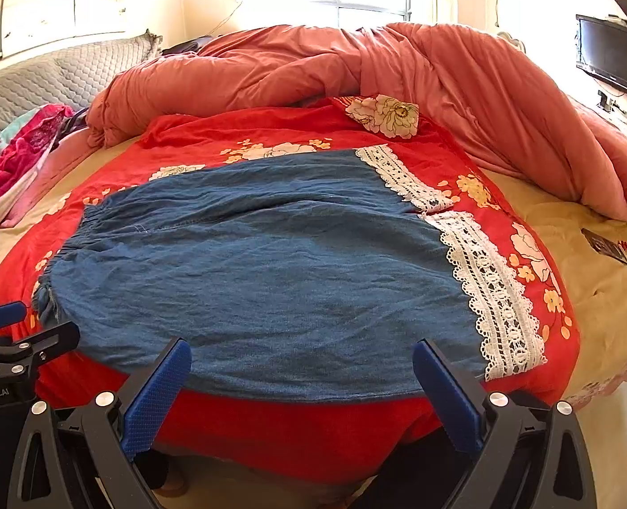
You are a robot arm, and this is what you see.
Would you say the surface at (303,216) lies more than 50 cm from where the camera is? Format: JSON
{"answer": false}
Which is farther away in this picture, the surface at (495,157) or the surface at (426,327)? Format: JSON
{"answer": "surface at (495,157)"}
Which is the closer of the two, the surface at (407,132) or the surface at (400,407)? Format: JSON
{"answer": "surface at (400,407)"}
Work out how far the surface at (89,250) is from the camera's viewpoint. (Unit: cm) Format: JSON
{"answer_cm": 24.2}
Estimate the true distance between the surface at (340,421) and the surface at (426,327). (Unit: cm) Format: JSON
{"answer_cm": 9.0}
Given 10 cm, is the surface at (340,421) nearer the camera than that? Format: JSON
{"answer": false}
